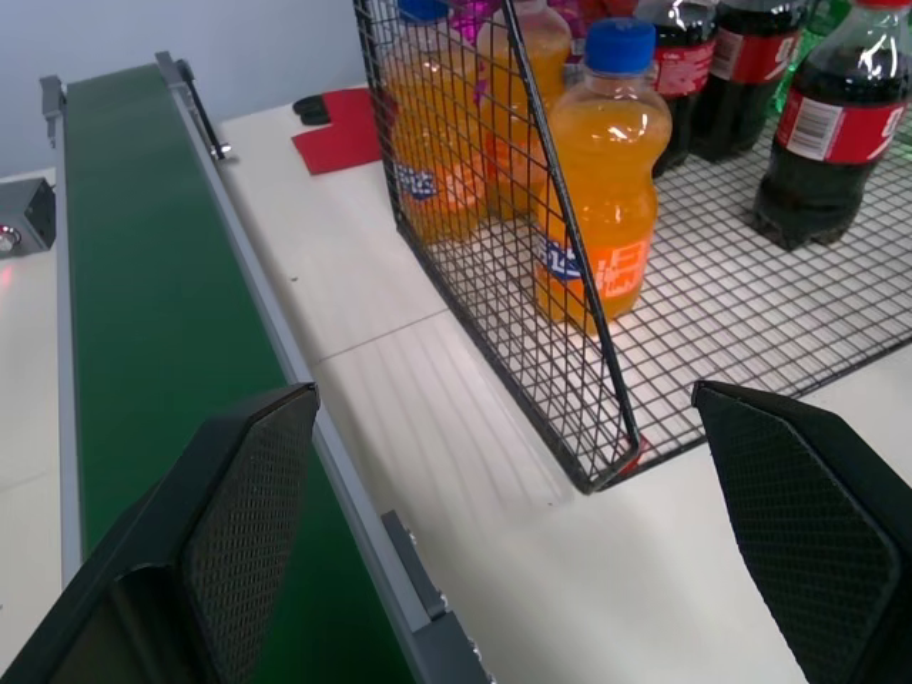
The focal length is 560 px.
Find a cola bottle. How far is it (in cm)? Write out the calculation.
Pixel: (844, 113)
Opposite edges: (785, 104), (891, 139)
Span in the image = √((891 − 785)² + (139 − 104)²) = 112 px
True span ≈ 5.9 cm
Distance = focal length × true span ÷ span in the image = 560 × 5.9 ÷ 112 = 29.5 cm
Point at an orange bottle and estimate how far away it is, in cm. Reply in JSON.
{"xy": [609, 124], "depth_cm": 24.5}
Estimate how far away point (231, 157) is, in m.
0.51
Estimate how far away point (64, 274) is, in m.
0.29
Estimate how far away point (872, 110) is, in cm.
29.3
